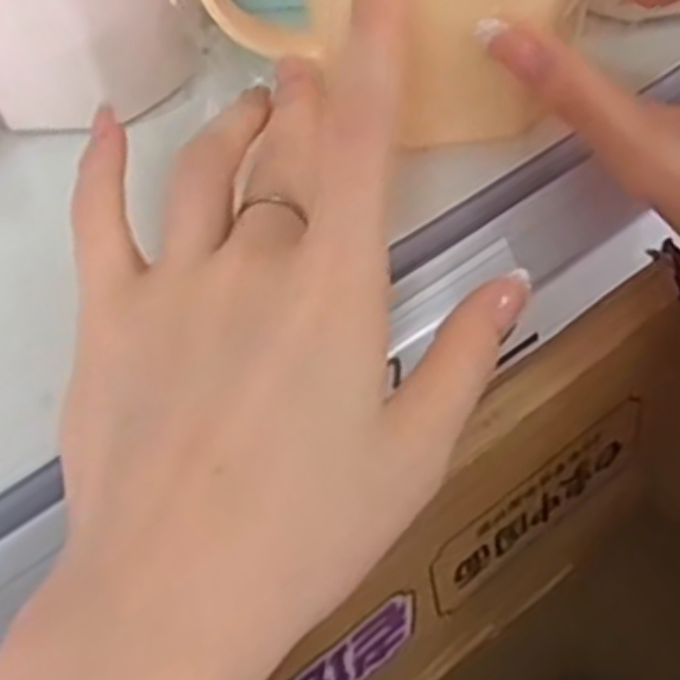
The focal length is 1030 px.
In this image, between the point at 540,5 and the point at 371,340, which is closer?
the point at 371,340

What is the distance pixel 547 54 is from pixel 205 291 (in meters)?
0.117

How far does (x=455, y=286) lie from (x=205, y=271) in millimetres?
88

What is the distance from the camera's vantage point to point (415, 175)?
0.310 metres

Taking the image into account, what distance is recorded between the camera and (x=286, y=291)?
219mm

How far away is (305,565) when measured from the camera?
0.206 metres

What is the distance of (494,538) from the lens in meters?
0.330

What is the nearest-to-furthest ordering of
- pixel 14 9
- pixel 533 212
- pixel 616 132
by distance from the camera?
pixel 616 132 < pixel 14 9 < pixel 533 212

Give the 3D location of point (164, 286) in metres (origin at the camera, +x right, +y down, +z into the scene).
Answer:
(-0.039, -0.012, 0.231)

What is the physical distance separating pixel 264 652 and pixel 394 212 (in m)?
0.144

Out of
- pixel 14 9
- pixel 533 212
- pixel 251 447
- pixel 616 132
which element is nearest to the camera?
pixel 251 447

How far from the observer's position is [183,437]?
211 mm

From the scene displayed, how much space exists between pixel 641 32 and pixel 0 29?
0.209 metres

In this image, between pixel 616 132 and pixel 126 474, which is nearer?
pixel 126 474

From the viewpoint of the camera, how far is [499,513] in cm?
32.3

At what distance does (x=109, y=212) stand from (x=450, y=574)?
0.154 m

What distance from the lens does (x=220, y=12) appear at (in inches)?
12.06

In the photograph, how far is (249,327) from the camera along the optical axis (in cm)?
21.8

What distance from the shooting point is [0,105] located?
330mm

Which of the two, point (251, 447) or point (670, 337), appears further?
point (670, 337)

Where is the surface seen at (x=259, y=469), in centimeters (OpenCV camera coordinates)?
(-1.5, 2.5, 20.5)

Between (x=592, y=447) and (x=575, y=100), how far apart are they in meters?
0.122

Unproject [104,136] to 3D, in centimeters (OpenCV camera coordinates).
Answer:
(-6.1, -5.3, 26.5)
